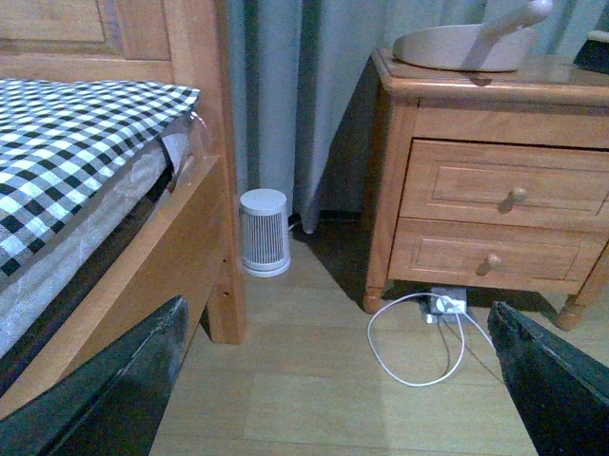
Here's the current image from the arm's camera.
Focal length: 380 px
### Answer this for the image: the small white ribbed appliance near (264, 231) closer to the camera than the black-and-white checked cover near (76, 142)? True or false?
False

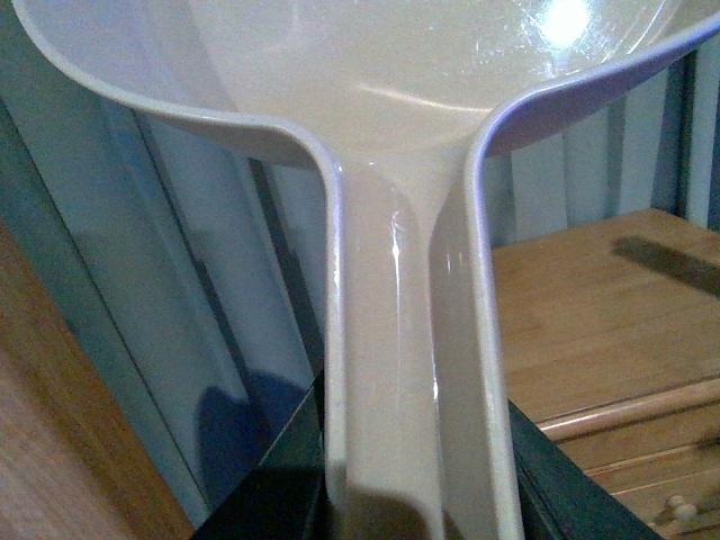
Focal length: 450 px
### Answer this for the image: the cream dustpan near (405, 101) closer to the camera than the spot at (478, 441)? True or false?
False

